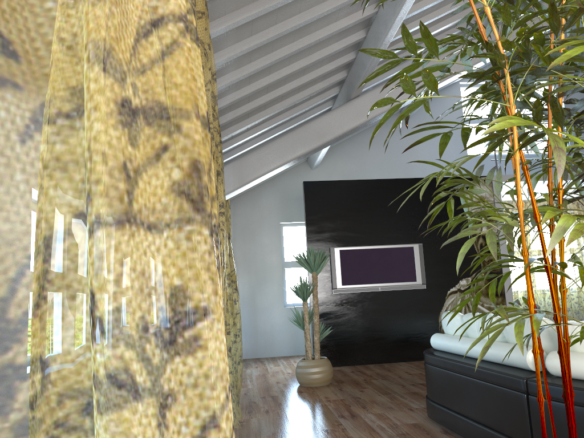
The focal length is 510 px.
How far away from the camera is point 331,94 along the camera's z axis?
6003 millimetres

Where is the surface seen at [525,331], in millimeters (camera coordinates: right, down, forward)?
(1294, 624, 2803)

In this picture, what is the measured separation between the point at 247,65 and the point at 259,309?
5229mm

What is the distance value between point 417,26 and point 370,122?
3.90 feet

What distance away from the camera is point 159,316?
11875 millimetres

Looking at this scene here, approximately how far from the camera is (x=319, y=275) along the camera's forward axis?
23.2 feet

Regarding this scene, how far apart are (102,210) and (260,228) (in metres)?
3.39

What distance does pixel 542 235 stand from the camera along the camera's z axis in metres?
1.52

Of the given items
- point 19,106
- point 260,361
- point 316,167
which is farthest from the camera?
point 316,167

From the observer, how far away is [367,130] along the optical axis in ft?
30.4

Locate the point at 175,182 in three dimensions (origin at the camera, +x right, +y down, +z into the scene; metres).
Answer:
(-3.49, -1.09, 15.23)

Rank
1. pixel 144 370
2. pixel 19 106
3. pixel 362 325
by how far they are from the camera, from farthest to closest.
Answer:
pixel 144 370
pixel 362 325
pixel 19 106

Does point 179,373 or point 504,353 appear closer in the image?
point 504,353

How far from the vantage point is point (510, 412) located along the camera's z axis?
2698mm

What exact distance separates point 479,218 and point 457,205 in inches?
238

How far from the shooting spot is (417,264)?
718cm

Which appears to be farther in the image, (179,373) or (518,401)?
(179,373)

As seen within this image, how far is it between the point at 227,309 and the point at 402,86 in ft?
30.2

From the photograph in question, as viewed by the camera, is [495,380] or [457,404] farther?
[457,404]

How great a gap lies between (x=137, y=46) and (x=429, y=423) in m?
10.5

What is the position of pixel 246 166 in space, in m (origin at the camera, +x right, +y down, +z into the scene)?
(-0.50, -0.58, 5.57)

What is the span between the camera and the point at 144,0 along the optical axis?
463 inches

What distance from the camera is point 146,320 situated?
37.6 ft
